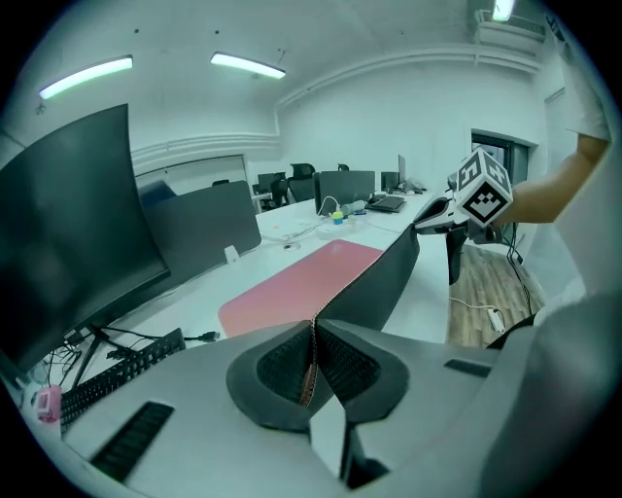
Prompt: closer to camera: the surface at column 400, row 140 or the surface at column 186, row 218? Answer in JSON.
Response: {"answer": "surface at column 186, row 218"}

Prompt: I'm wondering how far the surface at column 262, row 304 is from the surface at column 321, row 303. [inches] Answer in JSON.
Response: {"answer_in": 4.8}

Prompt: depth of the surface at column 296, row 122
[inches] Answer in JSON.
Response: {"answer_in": 113.6}

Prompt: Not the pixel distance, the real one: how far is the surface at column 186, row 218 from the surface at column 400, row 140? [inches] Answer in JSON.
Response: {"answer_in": 114.9}

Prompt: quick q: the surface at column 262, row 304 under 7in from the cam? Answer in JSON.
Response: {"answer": false}

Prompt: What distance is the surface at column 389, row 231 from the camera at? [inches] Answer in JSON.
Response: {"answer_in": 22.4}

